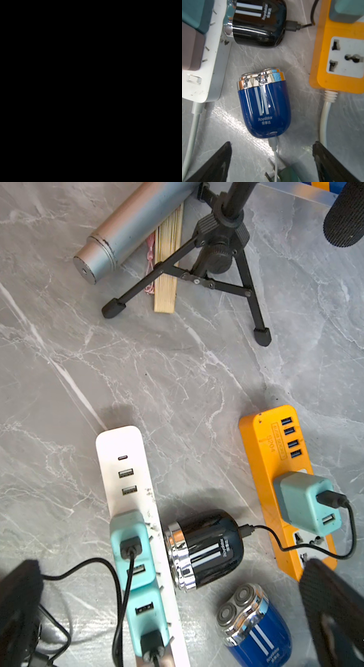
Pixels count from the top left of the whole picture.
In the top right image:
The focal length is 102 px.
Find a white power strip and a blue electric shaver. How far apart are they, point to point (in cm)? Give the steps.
White power strip: at (205, 82), depth ≈ 12.1 cm
Blue electric shaver: at (264, 107), depth ≈ 10.6 cm
Difference across the image ≈ 7.5 cm
Depth difference = 12.1 − 10.6 = 1.5 cm
Straight-line distance = √(difference across the image² + depth difference²) = √(7.5² + 1.5²) = 7.6 cm
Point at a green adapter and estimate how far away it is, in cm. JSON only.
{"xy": [289, 174], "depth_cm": 12.7}
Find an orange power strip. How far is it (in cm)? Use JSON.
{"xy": [339, 75], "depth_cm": 9.9}
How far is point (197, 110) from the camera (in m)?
0.132
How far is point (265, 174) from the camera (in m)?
0.137
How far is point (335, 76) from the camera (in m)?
0.099
